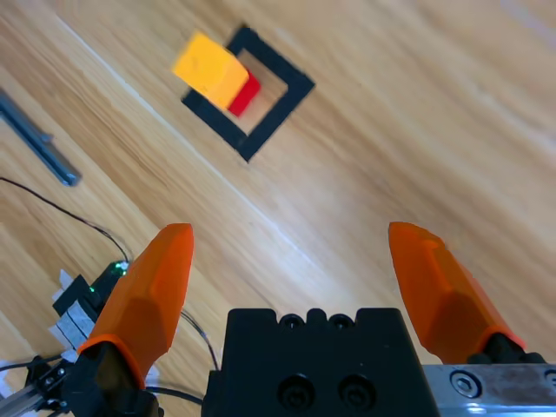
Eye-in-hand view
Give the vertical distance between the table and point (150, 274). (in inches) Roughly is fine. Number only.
9

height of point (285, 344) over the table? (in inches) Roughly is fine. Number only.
10

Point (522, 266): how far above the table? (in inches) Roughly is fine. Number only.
0

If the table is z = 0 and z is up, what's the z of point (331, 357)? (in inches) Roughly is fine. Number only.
10

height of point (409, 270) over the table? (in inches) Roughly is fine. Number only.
8

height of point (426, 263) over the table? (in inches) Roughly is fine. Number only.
8

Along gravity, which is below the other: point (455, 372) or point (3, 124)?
point (3, 124)

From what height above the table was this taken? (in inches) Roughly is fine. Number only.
13

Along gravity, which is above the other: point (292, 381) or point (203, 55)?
point (292, 381)

